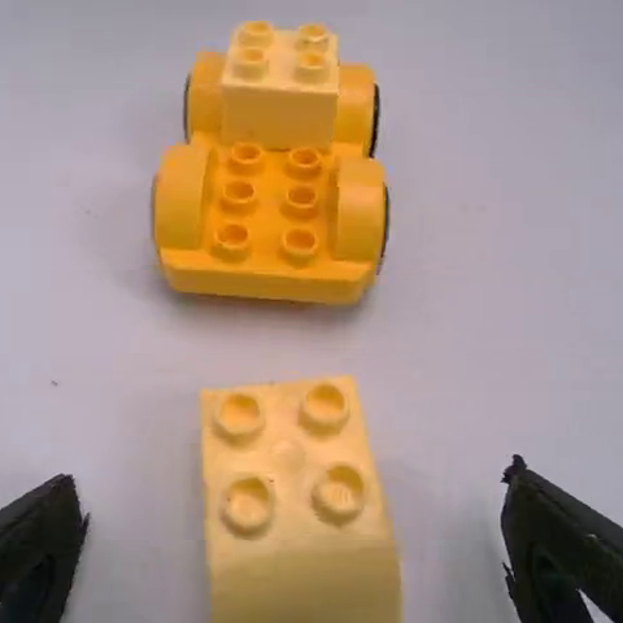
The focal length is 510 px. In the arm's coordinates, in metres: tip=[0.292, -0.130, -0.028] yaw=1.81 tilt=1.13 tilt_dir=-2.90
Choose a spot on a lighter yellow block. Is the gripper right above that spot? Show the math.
Lighter yellow block: at (279, 97)
Where the gripper would land: (292, 500)
Error right in the image ≈ -0.003 m
Error up in the image ≈ 0.099 m
Image right, in the arm's axes = (cos(yaw), sin(yaw)) = (cos(1.81), sin(1.81)) = (-0.237, 0.972)
Image up, in the arm's axes = (-sin(yaw), cos(yaw)) = (-0.972, -0.237)
Move = error right × image right + error up × image up = -0.003 × (-0.237, 0.972) + 0.099 × (-0.972, -0.237) = (-0.096, -0.026) m
Goal = tip + move = (0.292, -0.130) + (-0.096, -0.026) = (0.196, -0.156) m
Length of the move = √((-0.096)² + (-0.026)²) = 0.099 m
Lined up (within 0.02 m)? 0.099 ≥ 0.02, so no
